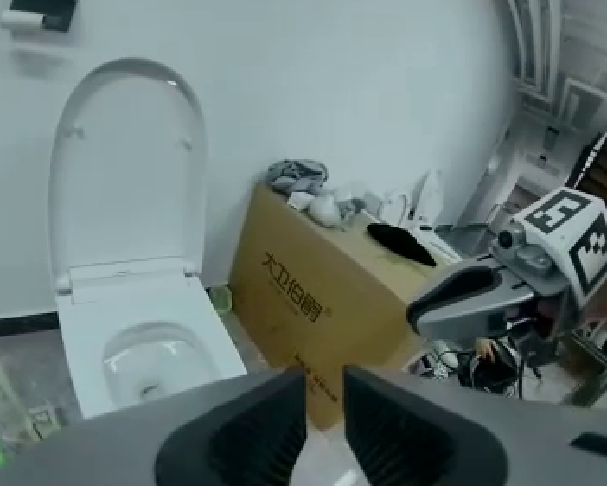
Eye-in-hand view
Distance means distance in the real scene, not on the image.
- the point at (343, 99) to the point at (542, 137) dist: 4.957m.
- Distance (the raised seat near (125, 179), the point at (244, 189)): 0.558m.
